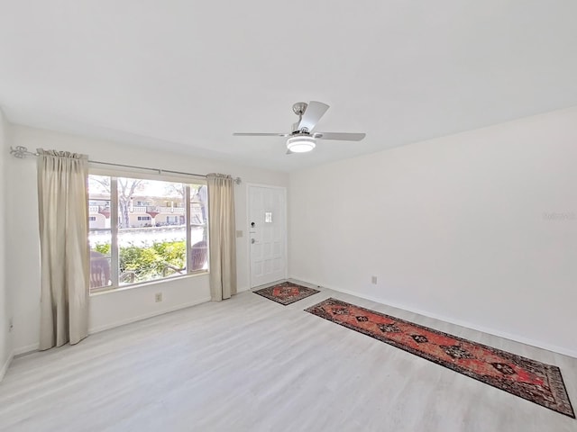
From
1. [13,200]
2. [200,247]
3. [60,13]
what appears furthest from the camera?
[200,247]

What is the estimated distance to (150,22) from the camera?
4.07 feet

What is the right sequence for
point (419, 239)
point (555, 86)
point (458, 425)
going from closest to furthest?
point (458, 425) → point (555, 86) → point (419, 239)

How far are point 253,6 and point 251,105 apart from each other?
3.19 feet

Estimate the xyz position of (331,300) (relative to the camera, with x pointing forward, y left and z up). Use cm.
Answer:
(385, -72, -141)

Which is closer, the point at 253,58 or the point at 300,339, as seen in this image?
the point at 253,58

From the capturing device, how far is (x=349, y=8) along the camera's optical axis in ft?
3.84

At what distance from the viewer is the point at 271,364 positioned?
7.27ft

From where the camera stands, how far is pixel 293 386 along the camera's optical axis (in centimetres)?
194

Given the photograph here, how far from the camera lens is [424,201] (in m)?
3.26

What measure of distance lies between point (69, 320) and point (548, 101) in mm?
5387

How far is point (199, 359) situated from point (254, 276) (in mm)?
2307

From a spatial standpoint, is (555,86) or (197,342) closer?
(555,86)

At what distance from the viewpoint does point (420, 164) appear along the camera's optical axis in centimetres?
328

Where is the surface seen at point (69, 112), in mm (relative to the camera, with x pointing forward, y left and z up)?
(2205, 2094, 997)

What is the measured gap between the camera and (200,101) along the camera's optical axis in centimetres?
205

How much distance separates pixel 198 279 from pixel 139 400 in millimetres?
2065

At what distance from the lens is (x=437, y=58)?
1.53 metres

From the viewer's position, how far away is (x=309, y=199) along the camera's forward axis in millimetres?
4812

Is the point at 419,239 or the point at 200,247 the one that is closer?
the point at 419,239

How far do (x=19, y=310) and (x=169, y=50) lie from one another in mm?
3074

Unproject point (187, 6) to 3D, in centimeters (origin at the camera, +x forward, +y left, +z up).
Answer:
(115, 51, 105)

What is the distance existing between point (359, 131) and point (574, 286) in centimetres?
268
